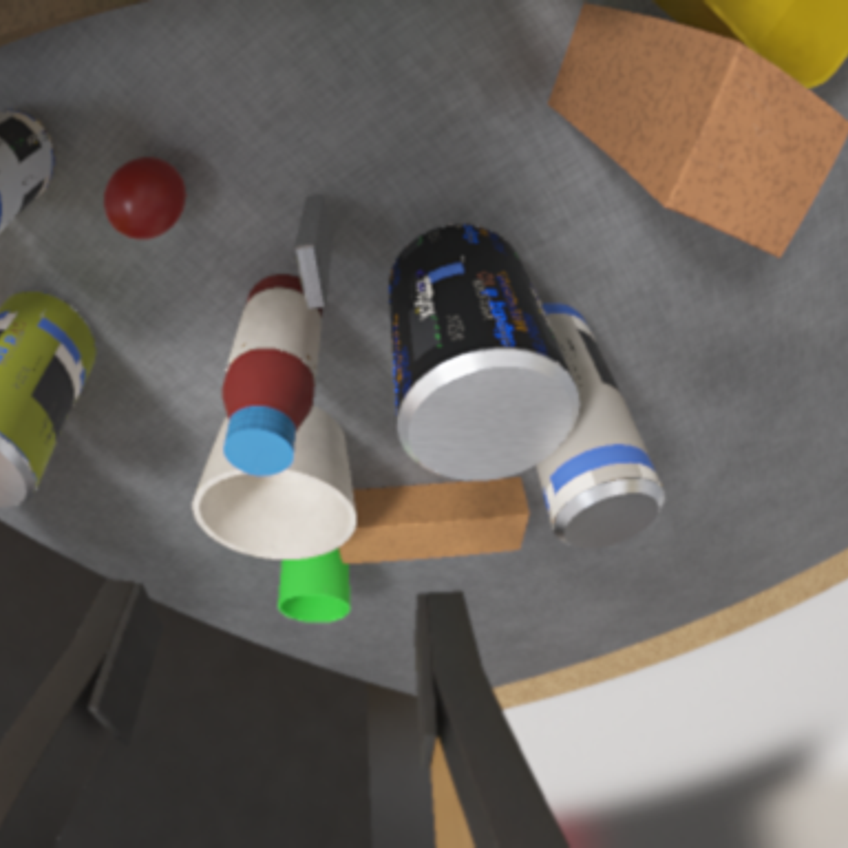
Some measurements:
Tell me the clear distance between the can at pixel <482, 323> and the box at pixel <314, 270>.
about 3.2 cm
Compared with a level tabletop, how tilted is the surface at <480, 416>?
about 0°
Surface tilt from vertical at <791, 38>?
about 0°
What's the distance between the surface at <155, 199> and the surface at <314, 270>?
about 7.9 cm
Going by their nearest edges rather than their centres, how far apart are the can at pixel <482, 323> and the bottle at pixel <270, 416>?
about 3.7 cm
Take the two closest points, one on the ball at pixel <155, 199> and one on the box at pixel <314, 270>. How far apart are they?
about 5.6 cm
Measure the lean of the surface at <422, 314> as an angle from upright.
about 0°
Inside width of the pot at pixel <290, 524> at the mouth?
about 9.7 cm
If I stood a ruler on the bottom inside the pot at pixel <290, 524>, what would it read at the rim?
about 6.1 cm
